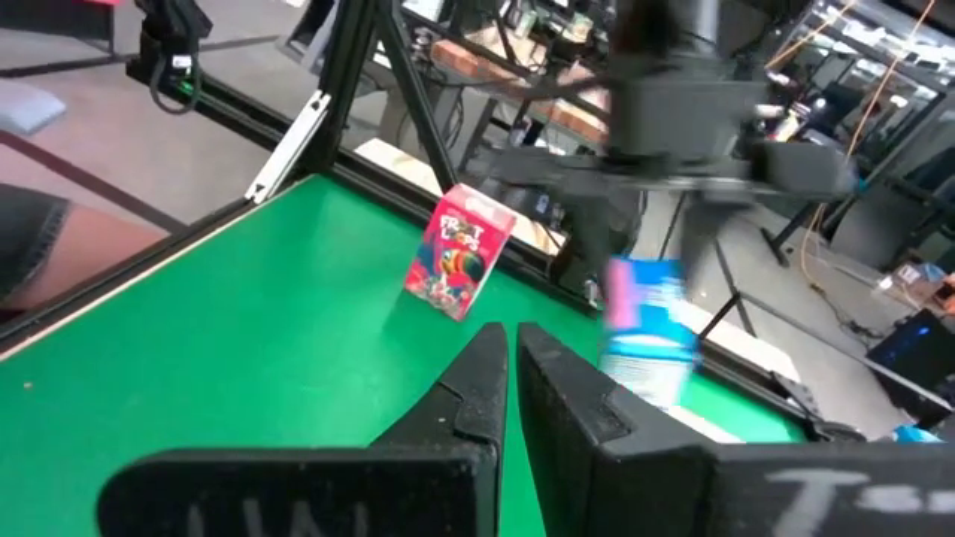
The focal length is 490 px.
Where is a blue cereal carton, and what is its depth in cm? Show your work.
Pixel: (648, 360)
Opposite edges: (608, 331), (694, 336)
Apparent size = sqrt((694 - 608)^2 + (336 - 331)^2) = 86 px
Real size ≈ 4.6 cm
Distance from the camera = focal length * real size / apparent size = 490 * 4.6 / 86 = 26.2 cm
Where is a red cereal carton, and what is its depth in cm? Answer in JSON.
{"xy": [472, 223], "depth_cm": 46.4}
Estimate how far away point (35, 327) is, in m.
0.329
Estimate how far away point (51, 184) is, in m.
1.521
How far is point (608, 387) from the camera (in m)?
0.074
